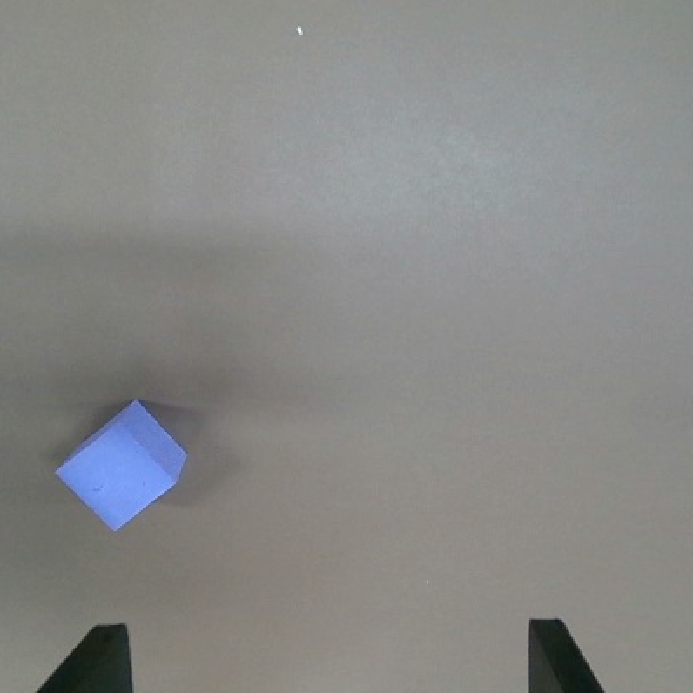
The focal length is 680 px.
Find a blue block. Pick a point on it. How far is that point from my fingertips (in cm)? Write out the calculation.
Where the fingertips would meet: pixel (330, 632), depth ≈ 16.4 cm
Blue block: pixel (129, 464), depth ≈ 47.7 cm
Ahead = object depth - fingertip depth = 47.7 - 16.4 = 31.3 cm
Right of the fingertips ≈ -16.3 cm
Down from the fingertips ≈ -0.5 cm
Straight-line distance = √(ahead² + right² + down²) = √(31.3² + (-16.3)² + (-0.5)²) = 35.3 cm
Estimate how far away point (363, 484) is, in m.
0.567
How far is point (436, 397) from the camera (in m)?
0.554
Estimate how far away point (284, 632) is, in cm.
59.5
